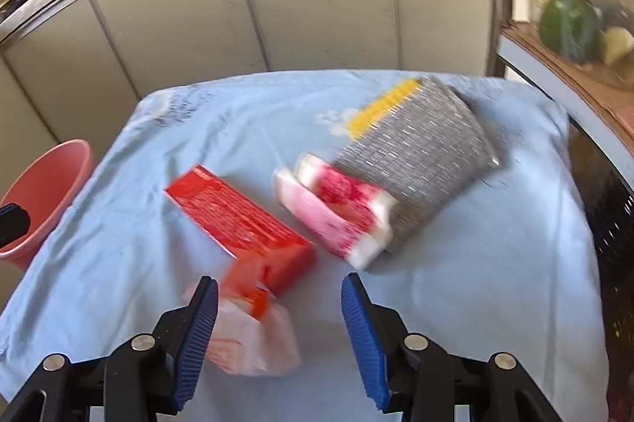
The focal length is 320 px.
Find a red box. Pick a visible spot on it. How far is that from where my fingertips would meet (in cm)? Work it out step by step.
Where the fingertips would meet: pixel (281, 288), depth ≈ 12.9 cm
Red box: pixel (242, 227), depth ≈ 21.6 cm
Forward = object depth - fingertip depth = 21.6 - 12.9 = 8.7 cm
Right of the fingertips ≈ -2.6 cm
Down from the fingertips ≈ -1.9 cm
Total distance = √(forward² + right² + down²) = √(8.7² + (-2.6)² + (-1.9)²) = 9.3 cm
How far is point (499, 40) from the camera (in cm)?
33.6
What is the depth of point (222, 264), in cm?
22.8
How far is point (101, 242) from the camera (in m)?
0.27
